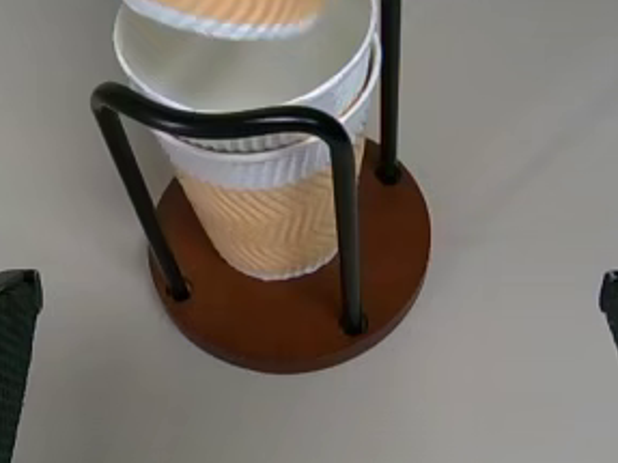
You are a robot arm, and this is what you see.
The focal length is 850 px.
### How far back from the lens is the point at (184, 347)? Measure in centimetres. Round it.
31cm

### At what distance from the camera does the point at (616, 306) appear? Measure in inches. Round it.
4in

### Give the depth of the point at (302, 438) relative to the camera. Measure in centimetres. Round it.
29cm

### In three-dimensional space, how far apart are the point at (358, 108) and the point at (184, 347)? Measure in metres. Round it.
0.12m

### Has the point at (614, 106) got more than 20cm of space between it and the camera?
yes

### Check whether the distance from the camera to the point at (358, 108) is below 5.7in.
no

